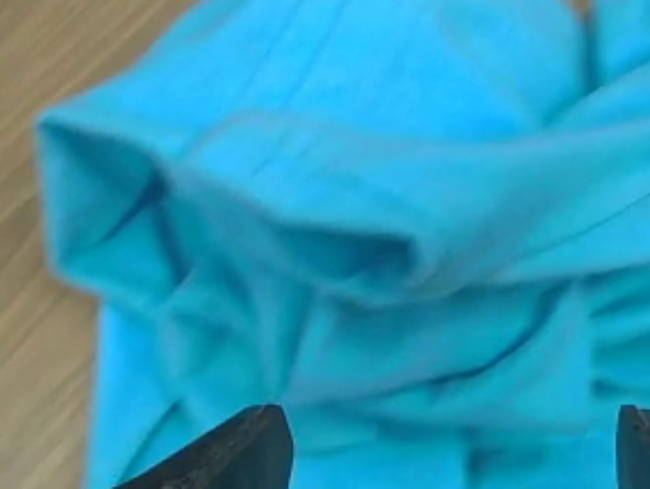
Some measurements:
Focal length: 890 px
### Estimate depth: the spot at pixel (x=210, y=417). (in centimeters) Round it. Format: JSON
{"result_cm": 26}

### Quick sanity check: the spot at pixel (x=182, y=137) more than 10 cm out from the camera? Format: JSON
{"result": true}

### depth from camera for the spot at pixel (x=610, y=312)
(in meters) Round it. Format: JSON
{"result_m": 0.24}

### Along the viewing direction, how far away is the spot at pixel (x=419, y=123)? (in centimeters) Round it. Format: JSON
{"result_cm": 23}

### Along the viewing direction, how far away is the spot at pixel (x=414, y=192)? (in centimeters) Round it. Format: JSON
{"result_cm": 18}

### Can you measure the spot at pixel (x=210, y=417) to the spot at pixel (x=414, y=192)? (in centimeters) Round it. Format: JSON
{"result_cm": 11}

